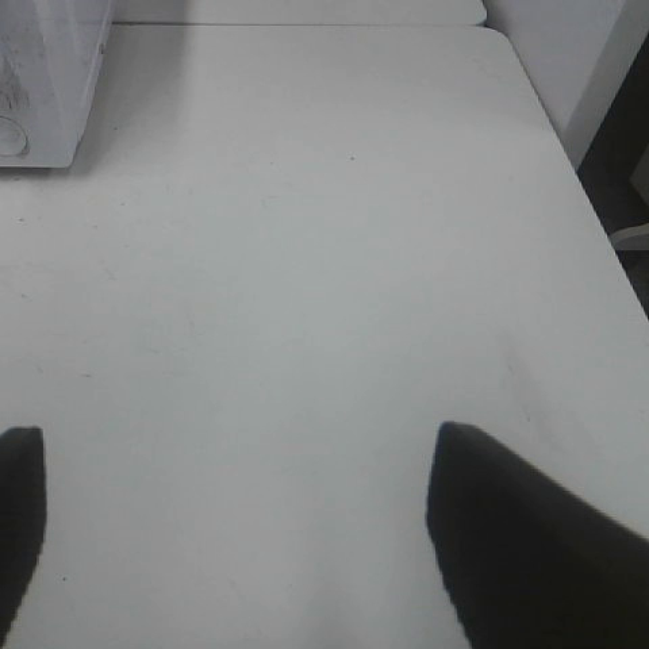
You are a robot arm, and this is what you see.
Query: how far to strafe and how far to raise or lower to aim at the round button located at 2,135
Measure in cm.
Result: 16.3 cm left; 0.6 cm up
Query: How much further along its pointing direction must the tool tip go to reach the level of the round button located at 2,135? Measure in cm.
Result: 40.7 cm
